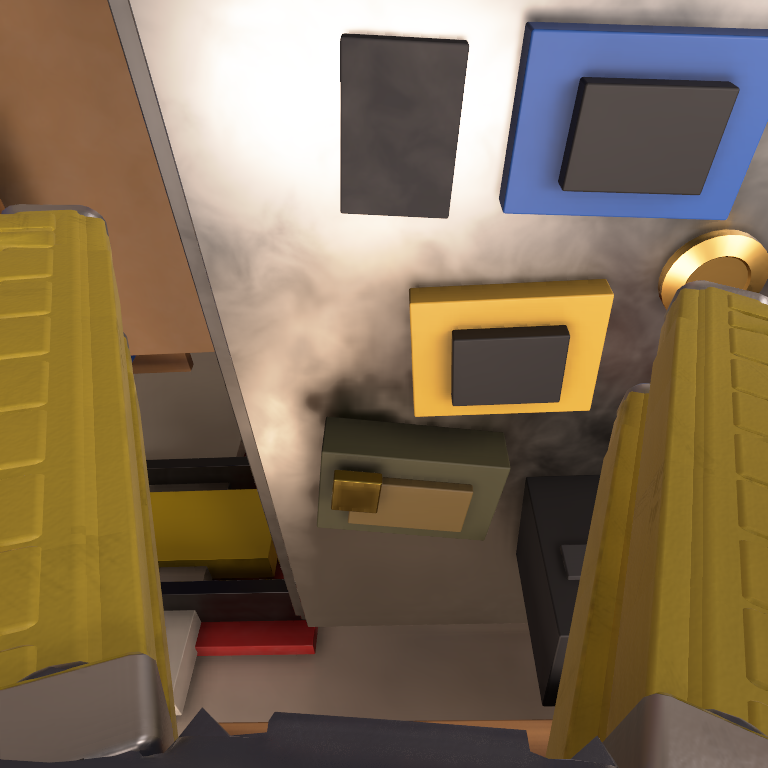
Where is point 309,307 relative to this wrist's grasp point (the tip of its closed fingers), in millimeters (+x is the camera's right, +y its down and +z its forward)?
(-72, -58, 435)

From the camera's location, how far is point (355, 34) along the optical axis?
0.43 metres

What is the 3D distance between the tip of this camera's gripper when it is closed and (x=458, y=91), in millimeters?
360

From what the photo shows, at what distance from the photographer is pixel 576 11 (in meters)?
0.42

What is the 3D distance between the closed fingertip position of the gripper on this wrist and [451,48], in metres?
0.36

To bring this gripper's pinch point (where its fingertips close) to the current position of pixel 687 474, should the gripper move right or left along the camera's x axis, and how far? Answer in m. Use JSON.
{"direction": "right", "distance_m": 0.042}

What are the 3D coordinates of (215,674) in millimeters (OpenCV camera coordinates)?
(-281, 484, 1019)

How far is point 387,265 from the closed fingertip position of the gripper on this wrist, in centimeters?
41.5

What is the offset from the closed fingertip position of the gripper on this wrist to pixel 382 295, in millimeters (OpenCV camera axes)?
(-3, -68, 425)

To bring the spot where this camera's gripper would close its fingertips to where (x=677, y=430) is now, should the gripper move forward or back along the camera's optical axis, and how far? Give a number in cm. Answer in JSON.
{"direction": "back", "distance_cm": 5.1}

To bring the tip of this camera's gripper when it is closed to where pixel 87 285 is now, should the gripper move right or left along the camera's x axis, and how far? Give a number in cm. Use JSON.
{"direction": "left", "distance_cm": 5.3}

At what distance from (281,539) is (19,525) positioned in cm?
82.2

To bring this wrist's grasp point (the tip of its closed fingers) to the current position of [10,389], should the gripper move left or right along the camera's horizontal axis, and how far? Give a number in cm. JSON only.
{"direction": "left", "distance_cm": 5.2}

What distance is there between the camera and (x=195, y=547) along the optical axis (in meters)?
1.11

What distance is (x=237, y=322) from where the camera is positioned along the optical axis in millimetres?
594

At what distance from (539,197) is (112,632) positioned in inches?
18.70

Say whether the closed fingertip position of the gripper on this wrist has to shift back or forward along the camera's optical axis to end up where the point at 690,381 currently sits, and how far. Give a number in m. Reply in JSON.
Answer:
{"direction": "back", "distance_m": 0.040}

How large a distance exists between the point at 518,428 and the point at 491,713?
0.53 m

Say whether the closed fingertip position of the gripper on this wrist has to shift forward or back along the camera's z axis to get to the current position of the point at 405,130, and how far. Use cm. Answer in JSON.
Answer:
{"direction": "forward", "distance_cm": 31.4}

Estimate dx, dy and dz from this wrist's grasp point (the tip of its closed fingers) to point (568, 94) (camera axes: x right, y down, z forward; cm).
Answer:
(12.8, -18.9, 28.3)
